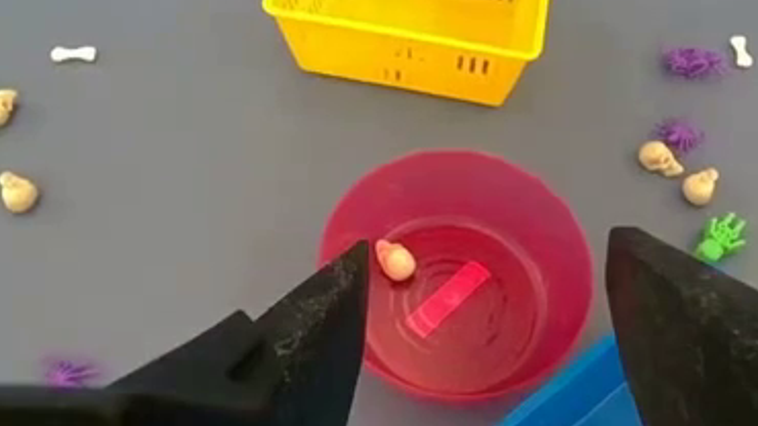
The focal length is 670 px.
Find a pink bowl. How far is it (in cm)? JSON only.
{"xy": [449, 201], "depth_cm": 33.9}
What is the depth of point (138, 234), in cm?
33.6
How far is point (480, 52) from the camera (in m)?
0.35
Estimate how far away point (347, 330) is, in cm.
8.8
